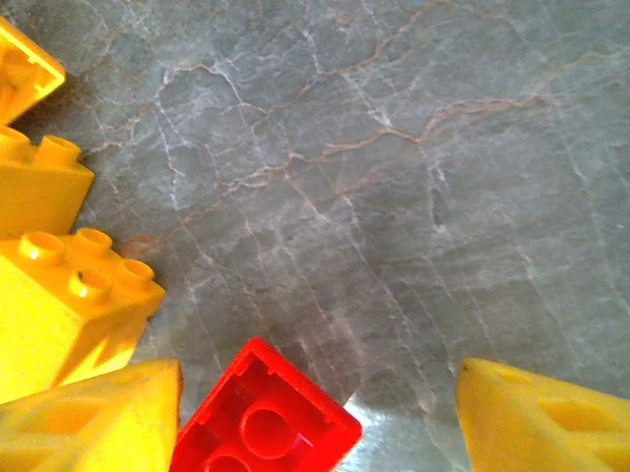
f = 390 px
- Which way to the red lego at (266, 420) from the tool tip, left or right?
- left
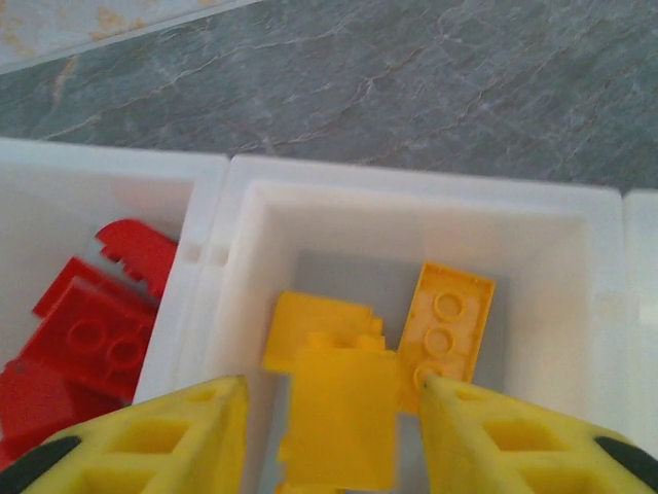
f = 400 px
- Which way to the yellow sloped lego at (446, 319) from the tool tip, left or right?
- right
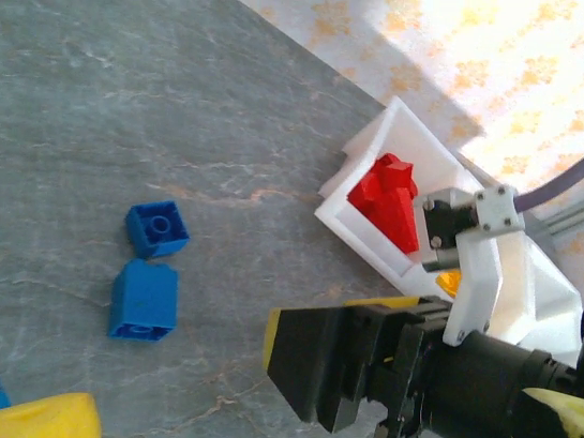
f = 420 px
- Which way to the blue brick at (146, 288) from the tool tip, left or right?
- left
